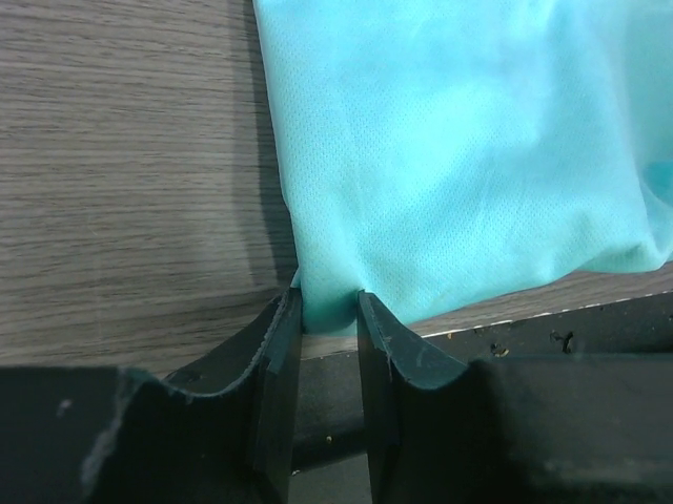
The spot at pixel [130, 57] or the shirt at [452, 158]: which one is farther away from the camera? The shirt at [452, 158]
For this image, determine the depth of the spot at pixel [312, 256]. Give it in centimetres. Approximately 14.0 centimetres
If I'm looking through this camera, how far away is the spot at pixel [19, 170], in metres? Approximately 0.123 metres
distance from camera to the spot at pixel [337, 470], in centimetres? Approximately 16.3 centimetres
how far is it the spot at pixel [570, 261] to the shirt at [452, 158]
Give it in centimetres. Approximately 7.1 centimetres
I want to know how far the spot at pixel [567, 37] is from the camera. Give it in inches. Approximately 7.4 inches
